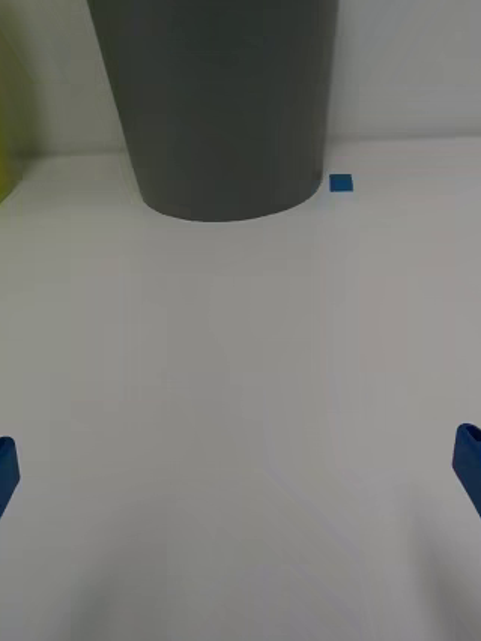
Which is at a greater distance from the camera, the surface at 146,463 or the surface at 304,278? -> The surface at 304,278
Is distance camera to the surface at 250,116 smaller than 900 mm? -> Yes
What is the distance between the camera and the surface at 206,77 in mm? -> 370 mm
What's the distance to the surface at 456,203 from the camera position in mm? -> 444 mm
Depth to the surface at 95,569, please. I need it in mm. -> 219 mm
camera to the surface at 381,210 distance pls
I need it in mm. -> 443 mm
